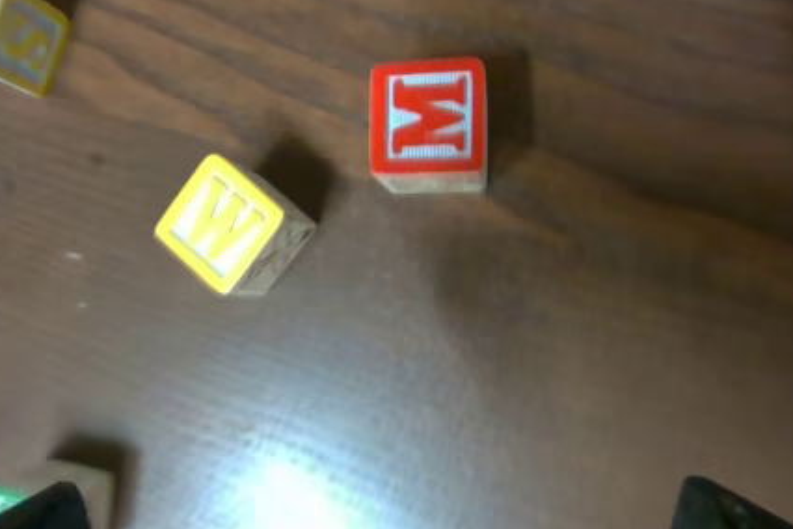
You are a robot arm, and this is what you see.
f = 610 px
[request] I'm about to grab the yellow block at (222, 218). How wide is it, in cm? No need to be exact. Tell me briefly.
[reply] Something like 3 cm.
